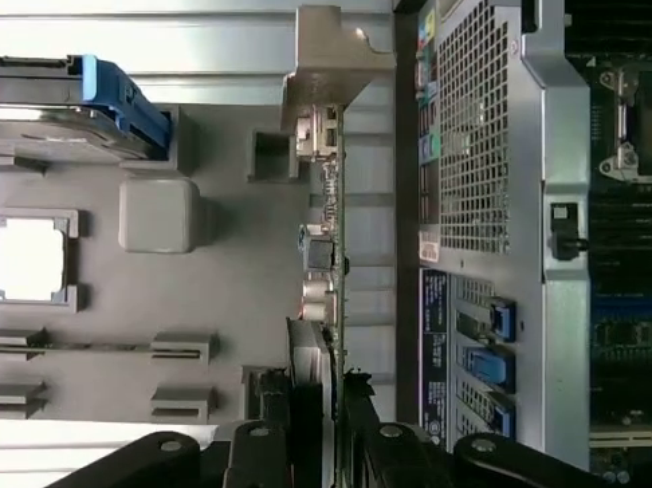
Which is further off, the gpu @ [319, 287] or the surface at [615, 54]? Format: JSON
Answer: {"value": "surface at [615, 54]"}
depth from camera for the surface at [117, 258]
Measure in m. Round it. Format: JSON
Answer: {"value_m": 0.33}
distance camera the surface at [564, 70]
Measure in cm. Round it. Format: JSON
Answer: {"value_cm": 19}
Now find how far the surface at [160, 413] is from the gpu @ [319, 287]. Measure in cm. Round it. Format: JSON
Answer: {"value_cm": 21}
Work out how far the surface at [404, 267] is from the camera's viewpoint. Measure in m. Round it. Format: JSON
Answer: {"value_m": 0.34}
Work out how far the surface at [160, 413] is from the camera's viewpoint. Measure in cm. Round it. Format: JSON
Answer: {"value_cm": 32}
